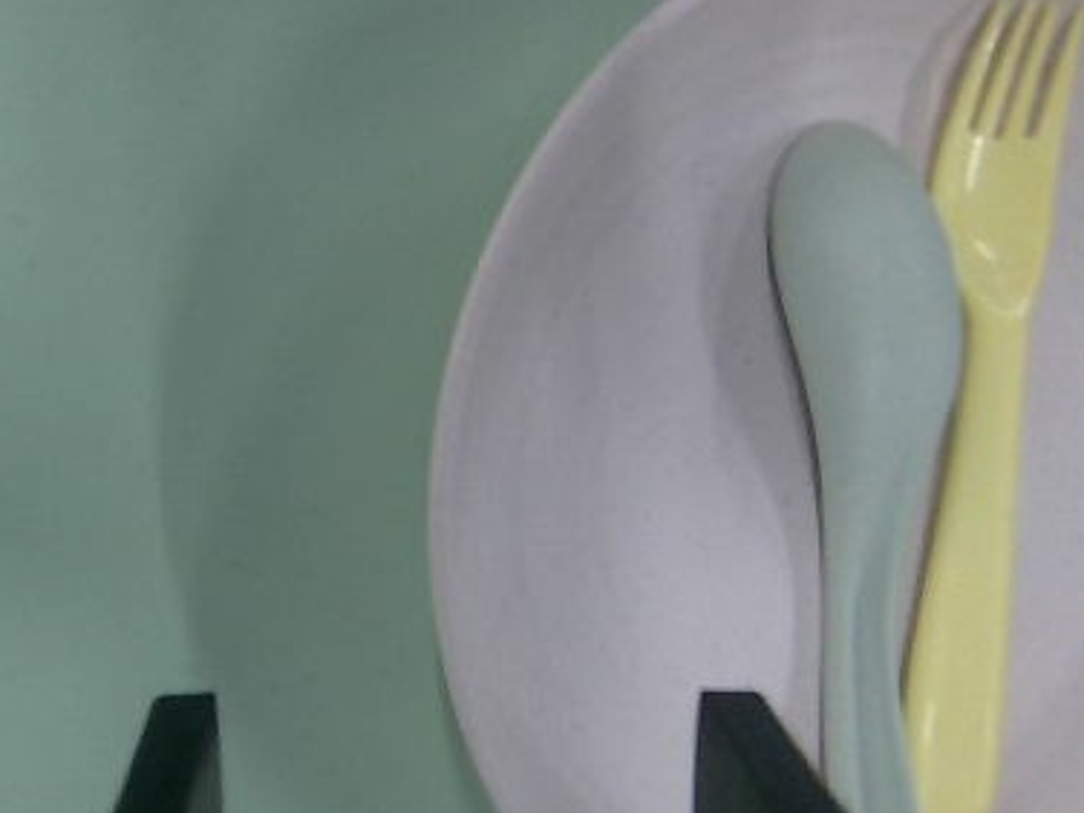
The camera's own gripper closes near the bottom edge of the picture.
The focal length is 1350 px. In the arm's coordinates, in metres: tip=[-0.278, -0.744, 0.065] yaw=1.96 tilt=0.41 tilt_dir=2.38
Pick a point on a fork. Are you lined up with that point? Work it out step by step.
Fork: pixel (1010, 110)
Spot straight below the gripper: (329, 696)
Error right in the picture ≈ 0.118 m
Error up in the picture ≈ 0.092 m
Picture right, in the arm's axes = (cos(yaw), sin(yaw)) = (cos(1.96), sin(1.96)) = (-0.379, 0.925)
Picture up, in the arm's axes = (-sin(yaw), cos(yaw)) = (-0.925, -0.379)
Move = error right · picture right + error up · picture up = 0.118 · (-0.379, 0.925) + 0.092 · (-0.925, -0.379) = (-0.130, 0.074) m
Goal = tip + move = (-0.278, -0.744) + (-0.130, 0.074) = (-0.408, -0.670) m
Length of the move = √((-0.130)² + 0.074²) = 0.150 m
Lined up (within 0.02 m)? 0.150 ≥ 0.02, so no
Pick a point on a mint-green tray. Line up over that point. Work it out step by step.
Mint-green tray: pixel (93, 113)
Spot straight below the gripper: (329, 696)
Error right in the picture ≈ -0.034 m
Error up in the picture ≈ 0.085 m
Picture right, in the arm's axes = (cos(yaw), sin(yaw)) = (cos(1.96), sin(1.96)) = (-0.379, 0.925)
Picture up, in the arm's axes = (-sin(yaw), cos(yaw)) = (-0.925, -0.379)
Move = error right · picture right + error up · picture up = -0.034 · (-0.379, 0.925) + 0.085 · (-0.925, -0.379) = (-0.066, -0.064) m
Goal = tip + move = (-0.278, -0.744) + (-0.066, -0.064) = (-0.344, -0.808) m
Length of the move = √((-0.066)² + (-0.064)²) = 0.092 m
Lined up before moving (within 0.02 m)? 0.092 ≥ 0.02, so no
